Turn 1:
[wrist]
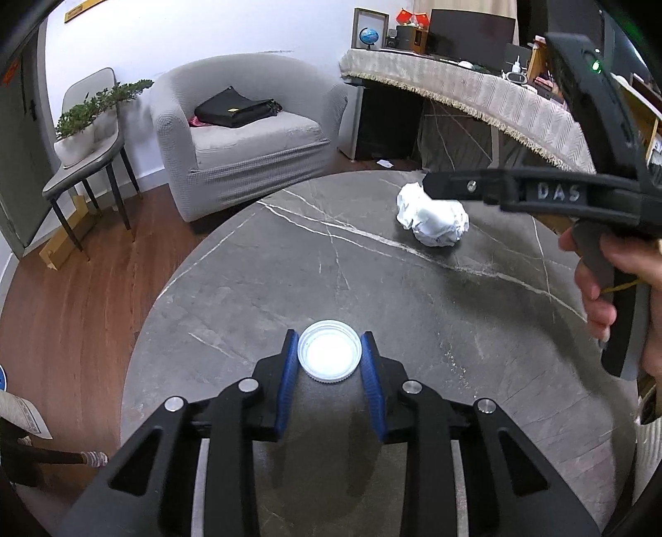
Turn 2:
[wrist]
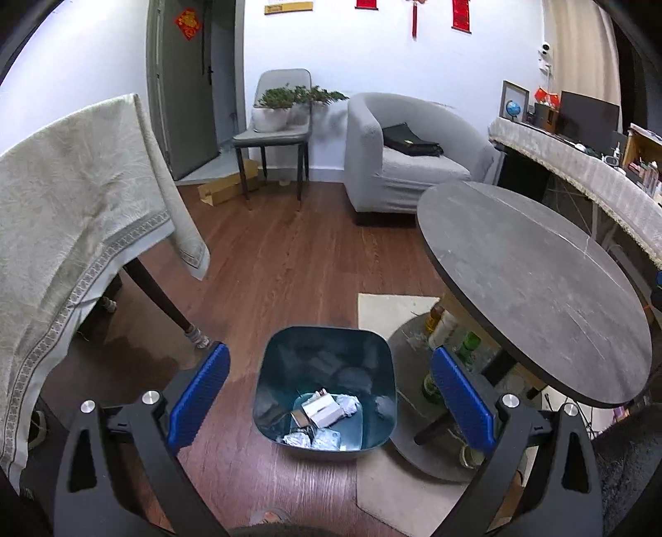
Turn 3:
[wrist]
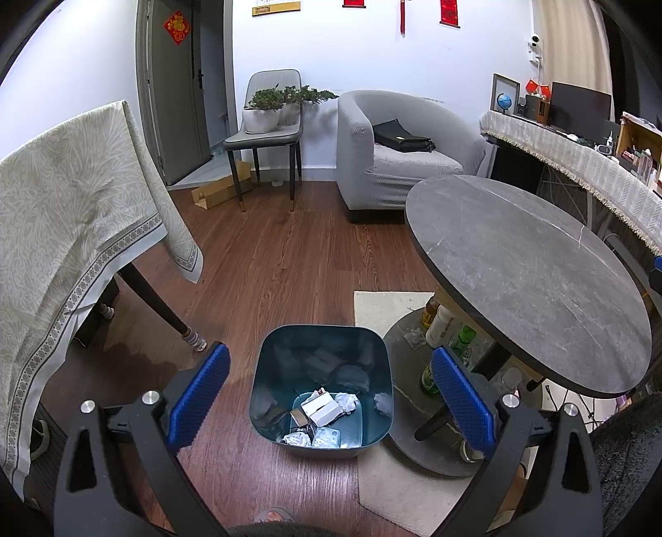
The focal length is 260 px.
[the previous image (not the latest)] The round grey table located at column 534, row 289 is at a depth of 204mm.
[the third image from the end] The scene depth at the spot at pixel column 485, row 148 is 1029mm.
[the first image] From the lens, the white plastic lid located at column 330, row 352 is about 118mm away.
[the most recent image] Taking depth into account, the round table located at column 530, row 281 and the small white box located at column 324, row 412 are 507mm apart.
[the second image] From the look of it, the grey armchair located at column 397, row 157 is 1078mm from the camera.
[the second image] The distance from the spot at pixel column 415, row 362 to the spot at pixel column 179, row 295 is 872mm.
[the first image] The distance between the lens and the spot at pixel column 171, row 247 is 876mm.
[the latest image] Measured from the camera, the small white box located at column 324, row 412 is 530mm away.
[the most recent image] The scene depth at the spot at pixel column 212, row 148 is 2529mm.
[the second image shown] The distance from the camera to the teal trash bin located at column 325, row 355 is 518mm.
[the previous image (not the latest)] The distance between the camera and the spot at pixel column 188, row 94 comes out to 1645mm.
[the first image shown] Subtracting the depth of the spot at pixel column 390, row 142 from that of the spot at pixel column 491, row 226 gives -1164mm.
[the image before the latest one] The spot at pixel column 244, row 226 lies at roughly 1264mm from the camera.
